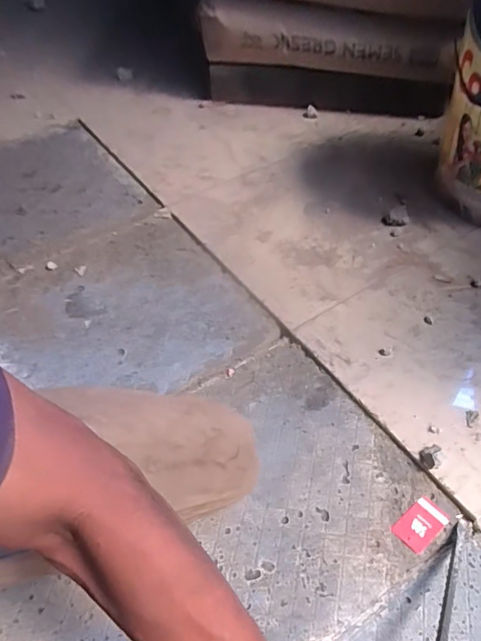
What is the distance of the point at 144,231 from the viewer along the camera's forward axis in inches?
37.65

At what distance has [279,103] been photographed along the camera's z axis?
1.219m

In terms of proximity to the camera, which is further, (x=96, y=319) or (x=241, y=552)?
(x=96, y=319)

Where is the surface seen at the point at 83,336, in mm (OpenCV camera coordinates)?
(-235, 45, 778)

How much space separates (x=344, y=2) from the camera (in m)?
1.034

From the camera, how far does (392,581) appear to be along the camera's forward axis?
44.7 cm

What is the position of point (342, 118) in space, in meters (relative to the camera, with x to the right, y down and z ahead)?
(0.240, -0.411, 1.152)

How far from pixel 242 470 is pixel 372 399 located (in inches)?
9.29

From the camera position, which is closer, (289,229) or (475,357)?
(475,357)

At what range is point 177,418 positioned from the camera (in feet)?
1.572

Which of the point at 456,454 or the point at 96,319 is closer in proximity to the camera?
the point at 456,454

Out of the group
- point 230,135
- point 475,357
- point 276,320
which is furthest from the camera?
point 230,135

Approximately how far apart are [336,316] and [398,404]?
0.191 m

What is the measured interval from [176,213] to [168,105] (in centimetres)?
40.0

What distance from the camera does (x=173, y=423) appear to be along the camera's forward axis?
471 millimetres

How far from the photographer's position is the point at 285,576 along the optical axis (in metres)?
0.469

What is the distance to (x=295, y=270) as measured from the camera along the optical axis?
0.821 m

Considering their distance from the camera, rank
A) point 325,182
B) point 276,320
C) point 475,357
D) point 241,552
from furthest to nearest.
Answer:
point 325,182 > point 276,320 > point 475,357 > point 241,552

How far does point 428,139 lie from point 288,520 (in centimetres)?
89.5

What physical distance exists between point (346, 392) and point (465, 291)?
286mm

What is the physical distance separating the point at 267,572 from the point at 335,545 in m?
0.088

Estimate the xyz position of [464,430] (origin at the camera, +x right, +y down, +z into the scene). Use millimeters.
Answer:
(307, 151, 569)

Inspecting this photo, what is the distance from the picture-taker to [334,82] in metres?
1.132
